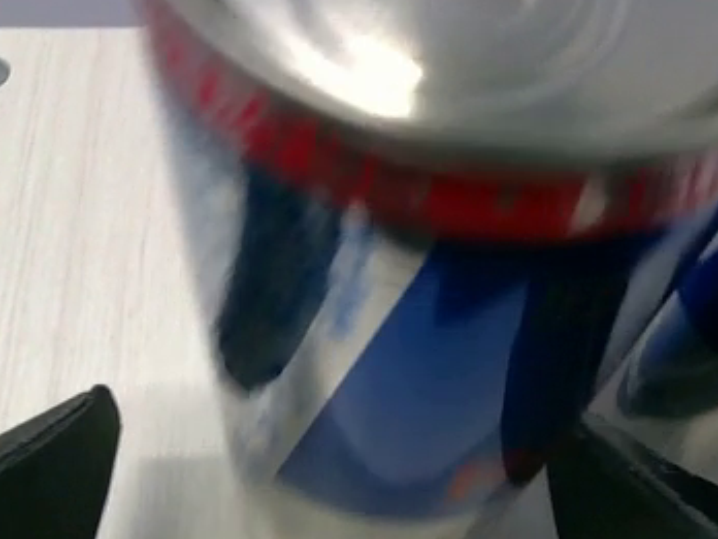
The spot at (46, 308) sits 19 cm from the camera.
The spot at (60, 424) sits 12 cm from the camera.
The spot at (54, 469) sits 12 cm from the camera.
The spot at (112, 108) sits 22 cm from the camera.
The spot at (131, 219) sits 20 cm from the camera.
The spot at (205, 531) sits 16 cm from the camera.
